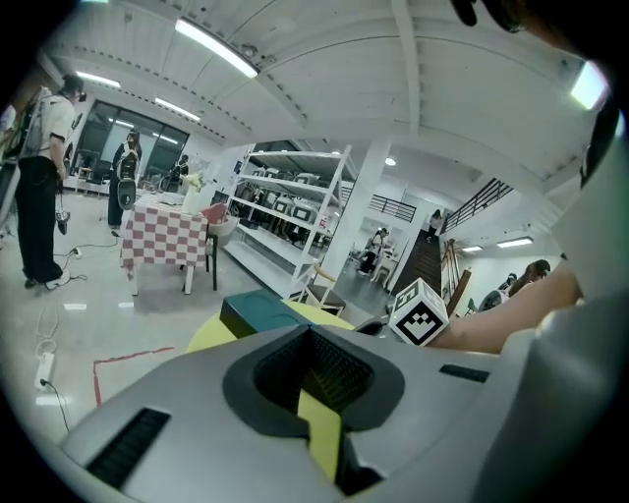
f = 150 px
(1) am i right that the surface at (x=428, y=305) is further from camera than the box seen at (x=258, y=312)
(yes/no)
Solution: no
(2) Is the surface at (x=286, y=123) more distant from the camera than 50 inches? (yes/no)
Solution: yes
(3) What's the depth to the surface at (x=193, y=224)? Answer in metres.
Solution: Roughly 1.037 metres from the viewpoint.
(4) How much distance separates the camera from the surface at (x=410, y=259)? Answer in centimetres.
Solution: The surface at (x=410, y=259) sits about 305.8 centimetres away.
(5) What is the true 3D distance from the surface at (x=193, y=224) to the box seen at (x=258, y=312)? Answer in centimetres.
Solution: Roughly 116.3 centimetres in a straight line.
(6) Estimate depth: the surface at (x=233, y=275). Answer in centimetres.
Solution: Estimated at 196.8 centimetres.
